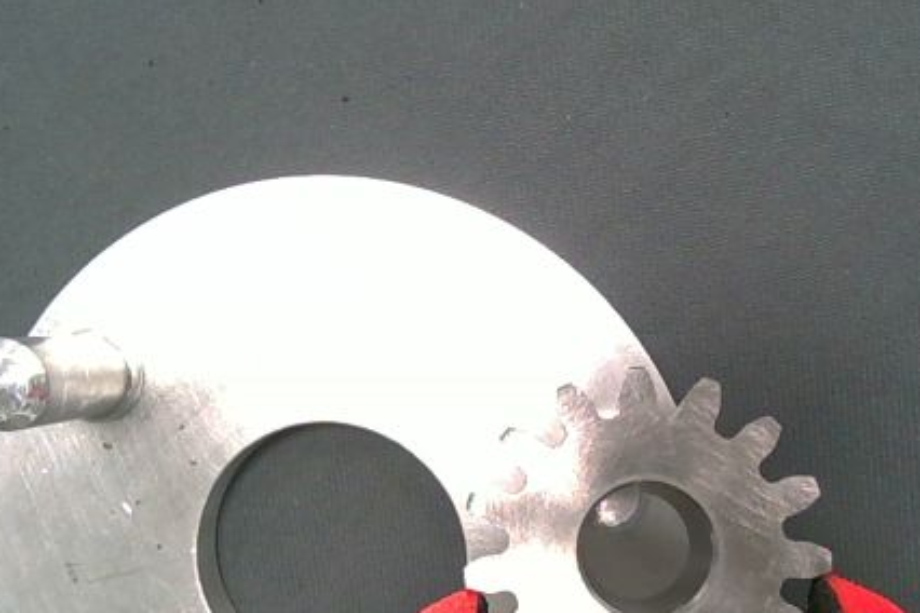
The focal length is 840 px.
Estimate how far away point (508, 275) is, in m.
0.145
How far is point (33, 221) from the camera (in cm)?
15.3
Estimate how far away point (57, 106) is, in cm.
15.1
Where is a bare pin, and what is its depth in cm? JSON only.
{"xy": [9, 380], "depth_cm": 12.2}
